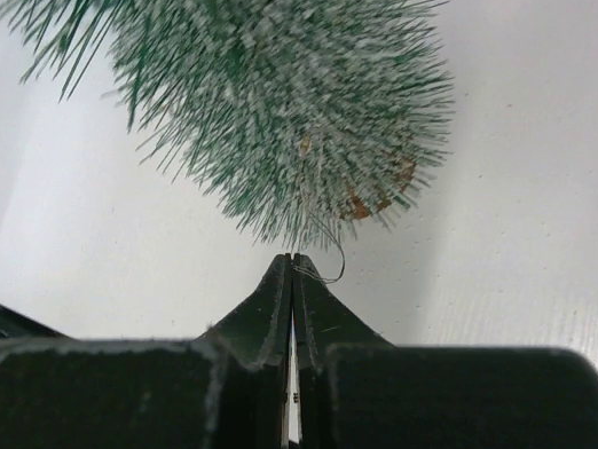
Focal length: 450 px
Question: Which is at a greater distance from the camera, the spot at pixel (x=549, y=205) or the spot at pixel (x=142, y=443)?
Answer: the spot at pixel (x=549, y=205)

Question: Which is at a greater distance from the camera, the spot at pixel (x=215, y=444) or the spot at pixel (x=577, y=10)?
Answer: the spot at pixel (x=577, y=10)

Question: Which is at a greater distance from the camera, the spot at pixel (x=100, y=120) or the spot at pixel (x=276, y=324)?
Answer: the spot at pixel (x=100, y=120)

